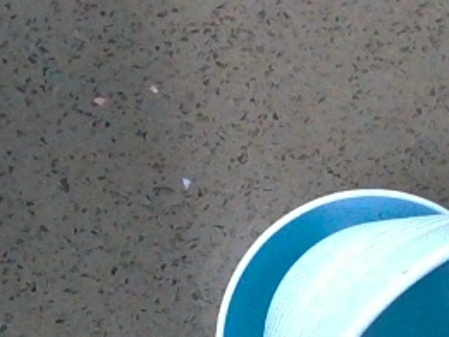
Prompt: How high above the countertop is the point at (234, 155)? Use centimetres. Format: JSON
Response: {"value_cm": 0.0}

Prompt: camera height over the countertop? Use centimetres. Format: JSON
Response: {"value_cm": 24.0}

